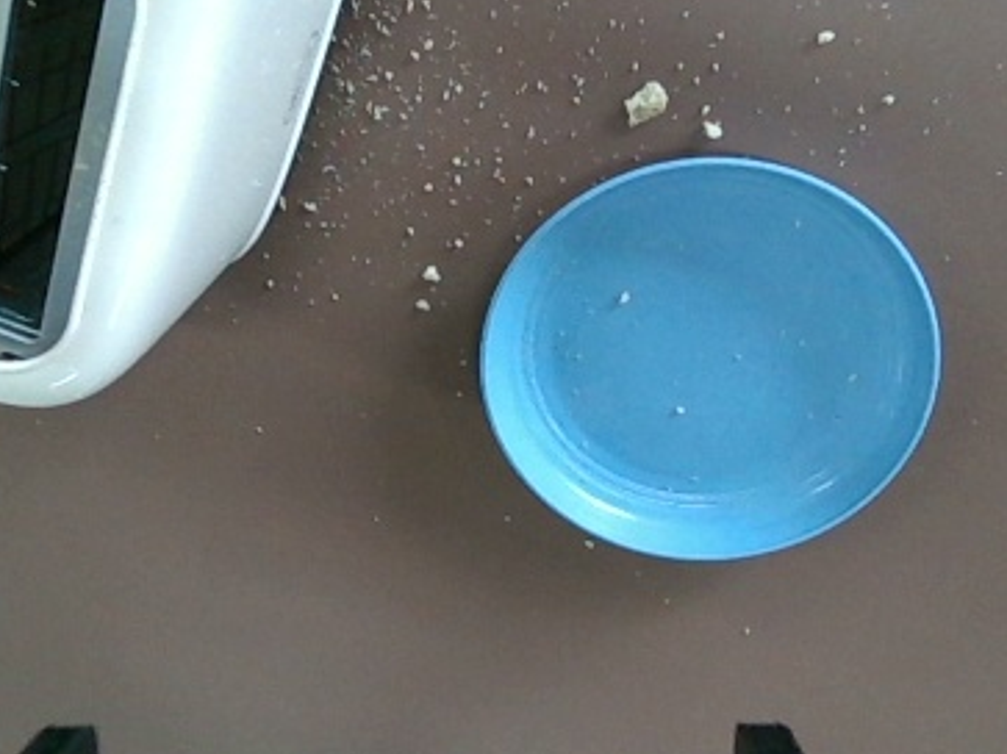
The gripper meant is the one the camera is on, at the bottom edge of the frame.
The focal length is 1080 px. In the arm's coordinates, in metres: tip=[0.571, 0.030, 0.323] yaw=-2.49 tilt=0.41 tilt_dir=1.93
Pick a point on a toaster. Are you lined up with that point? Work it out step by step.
Toaster: at (48, 29)
Where the gripper would land: (554, 128)
Error right in the picture ≈ -0.149 m
Error up in the picture ≈ 0.067 m
Picture right, in the arm's axes = (cos(yaw), sin(yaw)) = (cos(-2.49), sin(-2.49)) = (-0.795, -0.606)
Picture up, in the arm's axes = (-sin(yaw), cos(yaw)) = (0.606, -0.795)
Move = error right × picture right + error up × picture up = -0.149 × (-0.795, -0.606) + 0.067 × (0.606, -0.795) = (0.159, 0.037) m
Goal = tip + move = (0.571, 0.030) + (0.159, 0.037) = (0.730, 0.067) m
Length of the move = √(0.159² + 0.037²) = 0.163 m
Lined up (within 0.02 m)? 0.163 ≥ 0.02, so no
